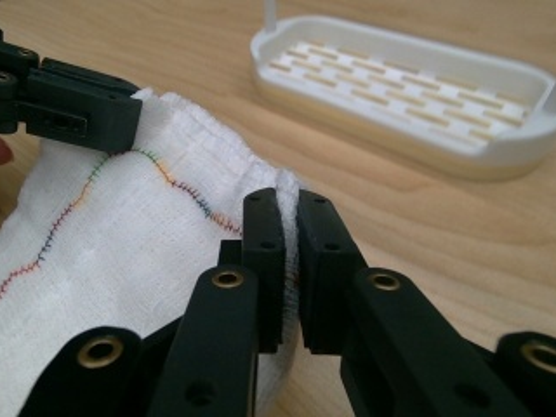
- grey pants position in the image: Grey pants not found.
- 3D dist the point at (x=450, y=35) to the cloth at pixel (x=120, y=242): 26cm.
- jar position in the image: No jar in this image.
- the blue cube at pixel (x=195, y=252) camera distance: Can't see any blue cube.
